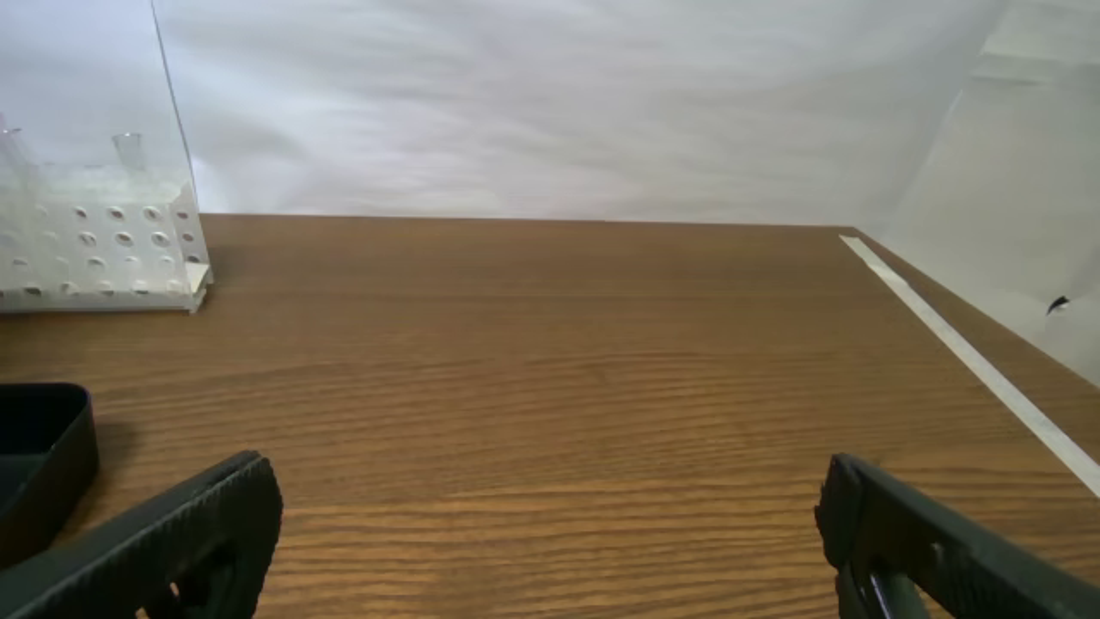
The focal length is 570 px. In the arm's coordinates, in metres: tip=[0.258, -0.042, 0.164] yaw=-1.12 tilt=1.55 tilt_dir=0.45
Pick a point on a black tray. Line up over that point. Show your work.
Black tray: pixel (36, 411)
Going straight down, the gripper lands: below the image
Gap right in the image ≈ -0.254 m
Gap up in the image ≈ 0.148 m
Image right, in the arm's axes = (cos(yaw), sin(yaw)) = (cos(-1.12), sin(-1.12)) = (0.436, -0.900)
Image up, in the arm's axes = (-sin(yaw), cos(yaw)) = (0.900, 0.436)
Move = gap right × image right + gap up × image up = -0.254 × (0.436, -0.900) + 0.148 × (0.900, 0.436) = (0.022, 0.293) m
Target = tip + move = (0.258, -0.042) + (0.022, 0.293) = (0.280, 0.251) m
Length of the move = √(0.022² + 0.293²) = 0.294 m
Lined up already (within 0.02 m)? 0.294 ≥ 0.02, so no
